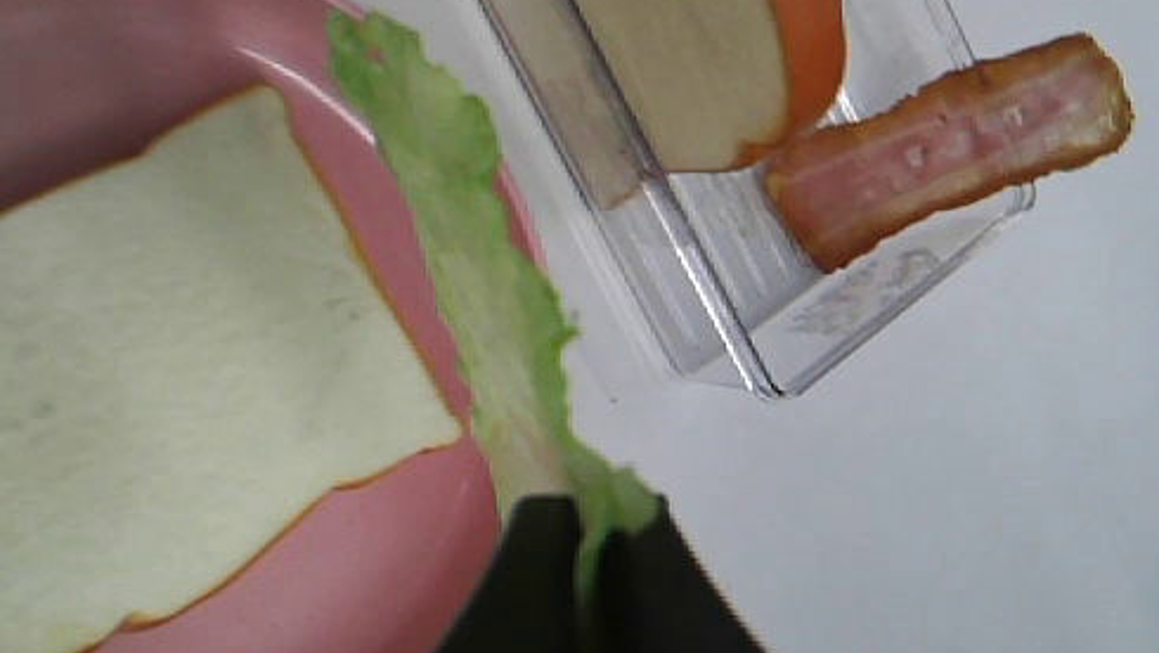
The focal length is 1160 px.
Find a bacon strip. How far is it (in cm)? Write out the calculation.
Position in the image: (1030, 112)
Edge pixels: (925, 88), (972, 200)
Size in the image = √((972 − 925)² + (200 − 88)²) = 121 px
True size ≈ 4.2 cm
Depth = focal length × true size / size in the image = 1160 × 4.2 / 121 = 40.3 cm
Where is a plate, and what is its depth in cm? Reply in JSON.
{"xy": [5, 65], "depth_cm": 28.4}
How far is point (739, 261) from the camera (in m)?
0.393
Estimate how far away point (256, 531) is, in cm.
28.3
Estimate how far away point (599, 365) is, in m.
0.364
